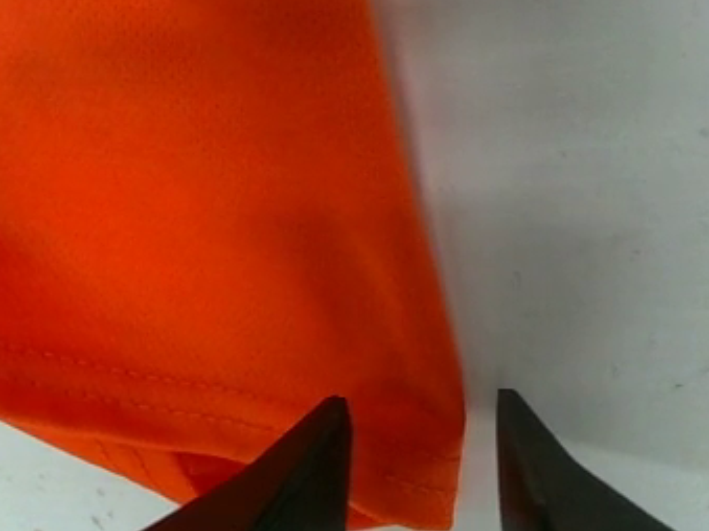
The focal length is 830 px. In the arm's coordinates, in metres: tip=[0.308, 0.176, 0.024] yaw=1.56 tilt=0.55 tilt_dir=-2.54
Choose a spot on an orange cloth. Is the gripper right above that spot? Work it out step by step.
Orange cloth: at (95, 191)
Where the gripper would land: (429, 400)
Error right in the image: about -0.067 m
Error up in the image: about 0.034 m
Image right, in the arm's axes = (cos(yaw), sin(yaw)) = (cos(1.56), sin(1.56)) = (0.011, 1.000)
Image up, in the arm's axes = (-sin(yaw), cos(yaw)) = (-1.000, 0.011)
Move = error right * image right + error up * image up = -0.067 * (0.011, 1.000) + 0.034 * (-1.000, 0.011) = (-0.035, -0.067) m
Target = tip + move = (0.308, 0.176) + (-0.035, -0.067) = (0.273, 0.109) m
Distance to move = sqrt((-0.035)^2 + (-0.067)^2) = 0.076 m
Lined up (within 0.02 m)? 0.076 >= 0.02, so no
